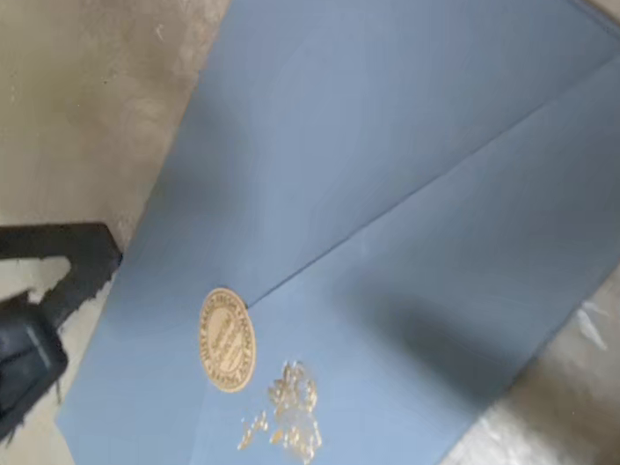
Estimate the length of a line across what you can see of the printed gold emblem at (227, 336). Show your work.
Actual span ≈ 2.6 cm
Endpoints: (227, 289), (227, 392)
Span in the image = 392 − 289 = 103 px
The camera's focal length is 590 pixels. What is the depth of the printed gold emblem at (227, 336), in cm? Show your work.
Depth = focal length × actual span / span in the image = 590 × 2.6 / 103 = 14.9 cm
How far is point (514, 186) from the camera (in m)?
0.104
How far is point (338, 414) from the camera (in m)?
0.132
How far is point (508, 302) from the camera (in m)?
0.105
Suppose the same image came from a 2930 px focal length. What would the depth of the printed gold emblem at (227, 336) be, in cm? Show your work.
Depth = focal length × actual span / span in the image = 2930 × 2.6 / 103 = 74.0 cm
